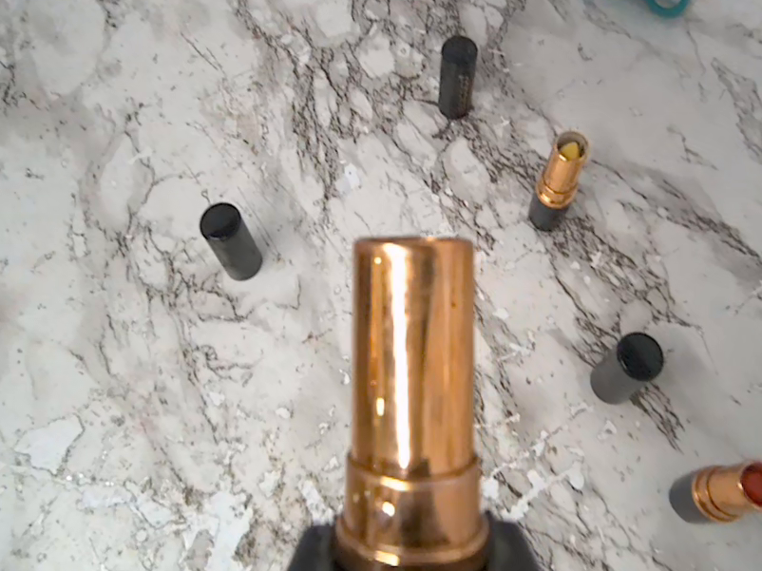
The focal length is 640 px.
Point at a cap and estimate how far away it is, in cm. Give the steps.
Location: (231, 241)
Opposite edges: (209, 206), (254, 275)
Apparent size = √((254 - 209)² + (275 - 206)²) = 82 px
True size ≈ 4.2 cm
Depth = focal length · true size / apparent size = 640 · 4.2 / 82 = 32.8 cm
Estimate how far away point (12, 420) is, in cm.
30.3
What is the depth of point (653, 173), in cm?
35.6
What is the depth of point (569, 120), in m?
0.37
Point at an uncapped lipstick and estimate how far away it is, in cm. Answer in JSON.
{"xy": [558, 180], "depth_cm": 29.9}
